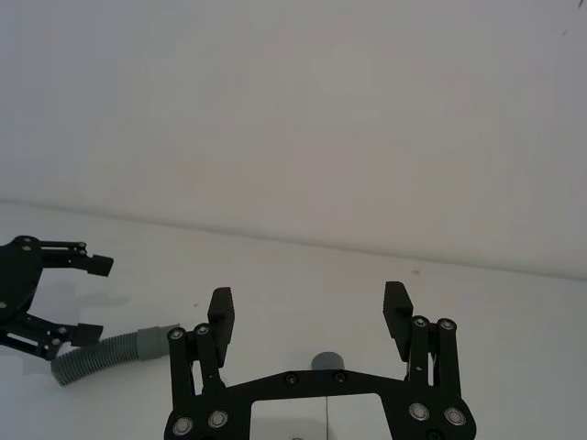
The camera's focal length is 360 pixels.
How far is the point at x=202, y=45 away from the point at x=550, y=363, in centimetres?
49.5cm.
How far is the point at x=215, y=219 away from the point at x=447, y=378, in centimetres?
48.3cm.
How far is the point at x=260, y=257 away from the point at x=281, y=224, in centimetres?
7.4cm.
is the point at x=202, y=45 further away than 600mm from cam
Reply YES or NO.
NO.
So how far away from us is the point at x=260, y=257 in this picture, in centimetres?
49.1cm.
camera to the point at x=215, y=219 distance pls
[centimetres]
56.5cm.
